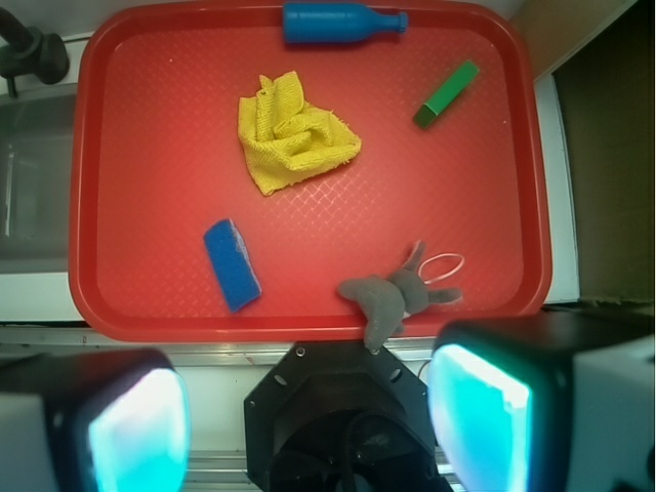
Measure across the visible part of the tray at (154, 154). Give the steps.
Physical size ≈ 41.1 cm
Edges: (73, 172), (541, 167)
Size in pixels = √((541 − 73)² + (172 − 167)²) = 468 px
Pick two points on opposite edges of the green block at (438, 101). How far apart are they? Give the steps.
Physical size ≈ 6.9 cm
Edges: (417, 124), (474, 65)
Size in pixels = √((474 − 417)² + (124 − 65)²) = 82 px
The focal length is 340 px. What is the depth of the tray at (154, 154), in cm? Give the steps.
Distance from the camera = focal length × physical size / size in pixels = 340 × 41.1 / 468 = 29.9 cm
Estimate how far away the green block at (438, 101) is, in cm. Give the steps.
Distance from the camera = focal length × physical size / size in pixels = 340 × 6.9 / 82 = 28.6 cm
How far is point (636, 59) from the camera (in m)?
0.222
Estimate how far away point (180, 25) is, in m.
0.301
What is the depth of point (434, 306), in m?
0.291
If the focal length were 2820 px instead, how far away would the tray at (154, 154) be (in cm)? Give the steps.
Distance from the camera = focal length × physical size / size in pixels = 2820 × 41.1 / 468 = 247.7 cm
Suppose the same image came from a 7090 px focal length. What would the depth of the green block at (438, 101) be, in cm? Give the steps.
Distance from the camera = focal length × physical size / size in pixels = 7090 × 6.9 / 82 = 596.6 cm
